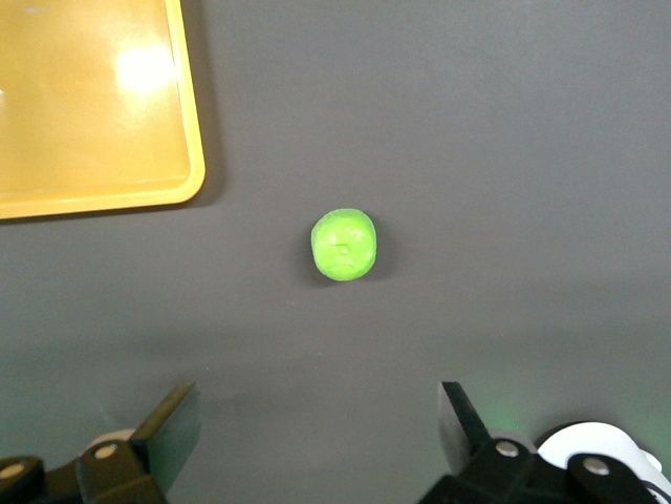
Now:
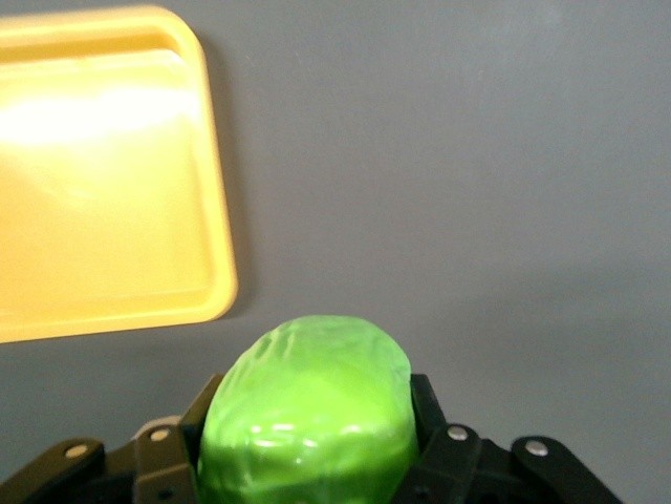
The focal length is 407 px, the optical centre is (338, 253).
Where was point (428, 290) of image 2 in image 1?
[376, 182]
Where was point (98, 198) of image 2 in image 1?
[79, 91]
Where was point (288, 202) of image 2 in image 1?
[249, 97]
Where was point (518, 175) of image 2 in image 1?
[458, 76]
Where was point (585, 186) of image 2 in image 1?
[520, 87]
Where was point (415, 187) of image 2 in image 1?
[364, 85]
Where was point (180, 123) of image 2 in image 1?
[152, 21]
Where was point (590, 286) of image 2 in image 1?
[525, 183]
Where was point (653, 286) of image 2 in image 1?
[582, 184]
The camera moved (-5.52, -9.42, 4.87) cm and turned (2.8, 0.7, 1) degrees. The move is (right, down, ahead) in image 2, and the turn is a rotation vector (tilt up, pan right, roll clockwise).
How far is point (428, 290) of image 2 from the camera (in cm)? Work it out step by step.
In image 1: (376, 182)
Lens distortion: small
Without the rotation = (376, 182) rotated by (-2.8, -0.7, -1) degrees = (370, 202)
Parallax in y = 202 - 290 = -88 px
Pixels from centre = 202 - 253 = -51 px
Depth = (focal length * move down - pixels from centre * move ahead) / parallax = (407 * (-9.42) - (-51) * 4.87) / (-88) = (-3833.94 - (-248.37)) / (-88) = -3585.57 / (-88) = 40.7 cm
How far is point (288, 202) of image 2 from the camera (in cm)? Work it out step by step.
In image 1: (249, 97)
Lens distortion: small
Without the rotation = (249, 97) rotated by (-2.8, -0.7, -1) degrees = (243, 121)
Parallax in y = 121 - 202 = -81 px
Pixels from centre = 121 - 253 = -132 px
Depth = (focal length * move down - pixels from centre * move ahead) / parallax = (407 * (-9.42) - (-132) * 4.87) / (-81) = (-3833.94 - (-642.84)) / (-81) = -3191.1 / (-81) = 39.4 cm
